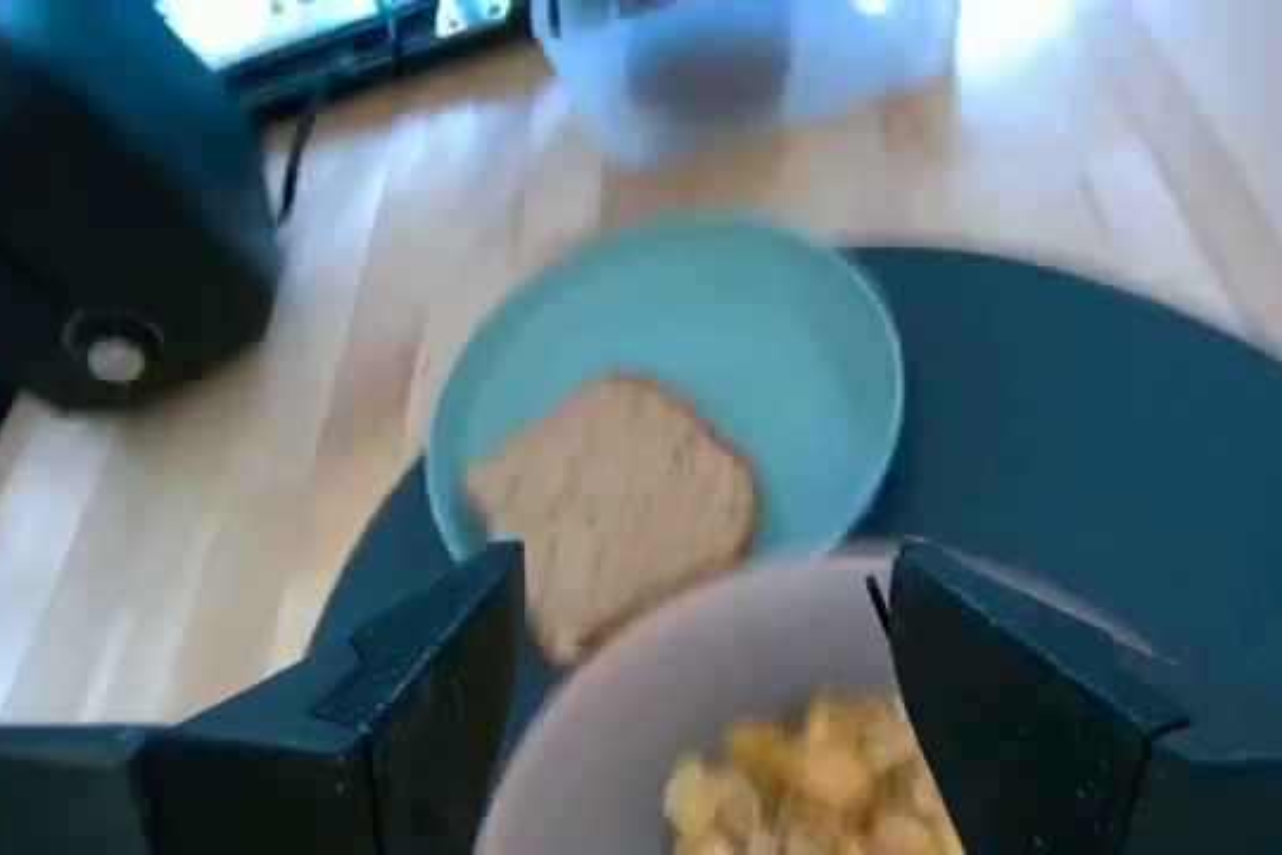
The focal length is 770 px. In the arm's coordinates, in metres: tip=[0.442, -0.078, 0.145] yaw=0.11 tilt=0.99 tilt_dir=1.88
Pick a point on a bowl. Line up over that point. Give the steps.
Bowl: at (810, 716)
Spot straight below the gripper: (799, 757)
Offset right in the picture: about 0.004 m
Offset up in the picture: about 0.011 m
Picture right, in the arm's axes = (cos(yaw), sin(yaw)) = (cos(0.11), sin(0.11)) = (0.994, 0.110)
Picture up, in the arm's axes = (-sin(yaw), cos(yaw)) = (-0.110, 0.994)
Move = offset right * picture right + offset up * picture up = 0.004 * (0.994, 0.110) + 0.011 * (-0.110, 0.994) = (0.003, 0.011) m
Goal = tip + move = (0.442, -0.078) + (0.003, 0.011) = (0.445, -0.067) m
Distance to move = sqrt(0.003^2 + 0.011^2) = 0.011 m
Lined up to begin with (within 0.02 m)? 0.011 < 0.02, so yes
